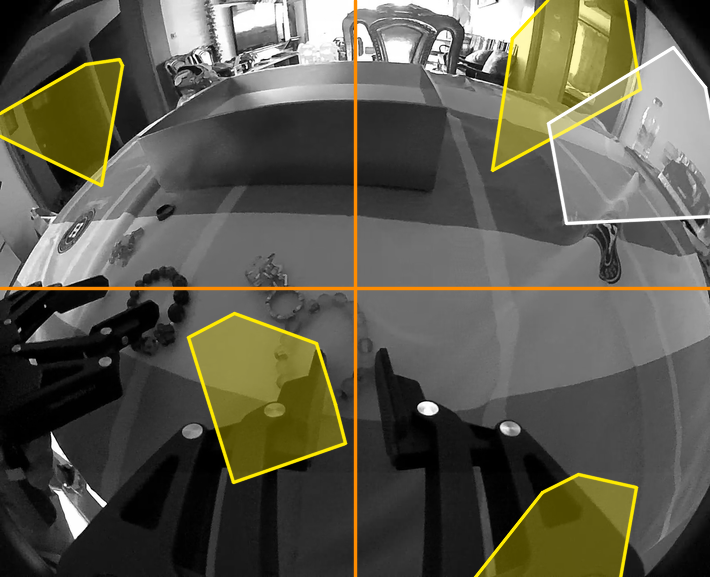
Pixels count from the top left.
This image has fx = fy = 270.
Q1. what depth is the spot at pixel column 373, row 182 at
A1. about 20.6cm

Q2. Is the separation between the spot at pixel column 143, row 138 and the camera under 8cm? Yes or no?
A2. no

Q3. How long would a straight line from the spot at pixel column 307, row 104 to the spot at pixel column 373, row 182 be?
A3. about 8.1cm

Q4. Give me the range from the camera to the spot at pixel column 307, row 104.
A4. about 15.5cm

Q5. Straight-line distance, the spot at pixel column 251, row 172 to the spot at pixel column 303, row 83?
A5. about 20.3cm

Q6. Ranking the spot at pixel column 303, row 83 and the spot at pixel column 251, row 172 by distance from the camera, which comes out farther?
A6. the spot at pixel column 303, row 83

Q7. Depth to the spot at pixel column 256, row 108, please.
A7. about 15.8cm

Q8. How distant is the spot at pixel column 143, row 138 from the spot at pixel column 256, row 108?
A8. about 13.0cm

